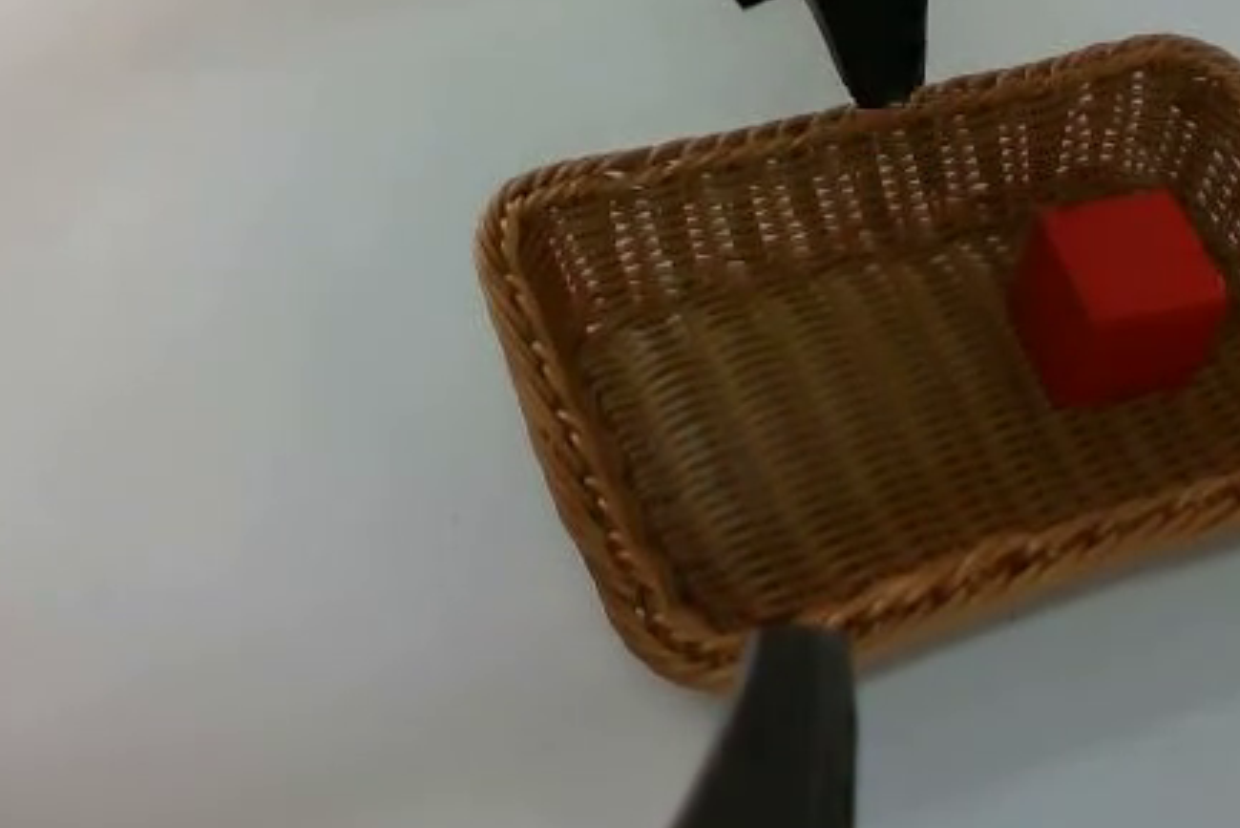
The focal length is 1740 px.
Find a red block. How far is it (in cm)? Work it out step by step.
Location: (1118, 287)
Opposite edges: (1016, 319), (1219, 273)
Span in pixels = sqrt((1219 - 1016)**2 + (319 - 273)**2) = 208 px
Physical span ~ 7.2 cm
Depth = focal length * physical span / span in pixels = 1740 * 7.2 / 208 = 60.2 cm
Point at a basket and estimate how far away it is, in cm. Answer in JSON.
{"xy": [791, 422], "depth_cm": 58.9}
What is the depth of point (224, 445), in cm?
57.9
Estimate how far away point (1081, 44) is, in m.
0.745
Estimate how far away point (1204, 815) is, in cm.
52.8
